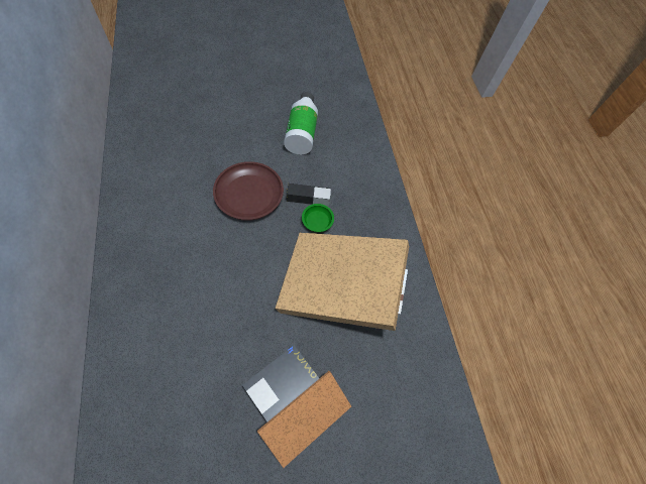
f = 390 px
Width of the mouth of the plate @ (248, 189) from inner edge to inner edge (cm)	12.5
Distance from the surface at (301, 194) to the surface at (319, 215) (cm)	5.3
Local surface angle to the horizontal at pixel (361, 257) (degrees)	21
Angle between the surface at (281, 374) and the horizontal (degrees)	0
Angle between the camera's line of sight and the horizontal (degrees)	63
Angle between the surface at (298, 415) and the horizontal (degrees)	35
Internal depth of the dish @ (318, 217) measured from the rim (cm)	1.1
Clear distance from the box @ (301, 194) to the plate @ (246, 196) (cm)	0.7
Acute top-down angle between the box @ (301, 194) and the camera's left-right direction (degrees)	5
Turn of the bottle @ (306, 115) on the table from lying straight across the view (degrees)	83
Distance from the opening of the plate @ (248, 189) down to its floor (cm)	1.5
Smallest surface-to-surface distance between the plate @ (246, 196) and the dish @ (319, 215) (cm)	4.7
